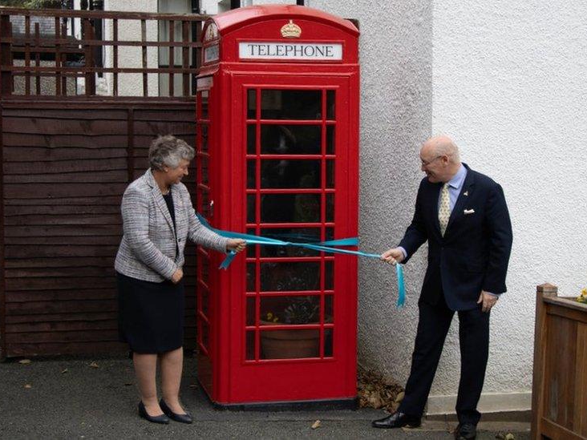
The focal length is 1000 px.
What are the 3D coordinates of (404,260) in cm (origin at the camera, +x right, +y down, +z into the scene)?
(72, 27, 649)

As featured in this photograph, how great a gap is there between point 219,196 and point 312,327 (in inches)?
44.3

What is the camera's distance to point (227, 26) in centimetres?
659

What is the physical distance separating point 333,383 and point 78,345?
2.56 m

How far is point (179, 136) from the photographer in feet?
27.9

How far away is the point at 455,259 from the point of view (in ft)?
20.6

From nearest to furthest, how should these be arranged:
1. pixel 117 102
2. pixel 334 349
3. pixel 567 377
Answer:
pixel 567 377 → pixel 334 349 → pixel 117 102

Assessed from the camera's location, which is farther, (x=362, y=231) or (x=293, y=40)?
(x=362, y=231)

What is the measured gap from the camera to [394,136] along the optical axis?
738 cm

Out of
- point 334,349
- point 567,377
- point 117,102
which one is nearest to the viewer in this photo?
point 567,377

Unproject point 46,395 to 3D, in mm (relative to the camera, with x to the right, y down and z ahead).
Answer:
(-1836, 1304, 7482)

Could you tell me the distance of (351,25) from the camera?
22.3 ft

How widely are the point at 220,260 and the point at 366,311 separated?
1.75 m

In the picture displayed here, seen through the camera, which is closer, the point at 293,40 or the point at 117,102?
the point at 293,40

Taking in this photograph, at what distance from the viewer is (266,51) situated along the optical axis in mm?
6664

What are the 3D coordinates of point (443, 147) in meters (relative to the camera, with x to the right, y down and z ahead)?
(0.93, -0.45, 6.17)

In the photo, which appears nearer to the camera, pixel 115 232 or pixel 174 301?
pixel 174 301

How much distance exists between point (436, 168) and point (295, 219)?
3.59 ft

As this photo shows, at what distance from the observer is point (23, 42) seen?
833cm

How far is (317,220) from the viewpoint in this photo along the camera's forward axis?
6.79 meters

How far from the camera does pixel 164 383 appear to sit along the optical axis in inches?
270

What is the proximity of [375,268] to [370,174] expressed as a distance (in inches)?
29.3

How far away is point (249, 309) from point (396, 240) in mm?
1270
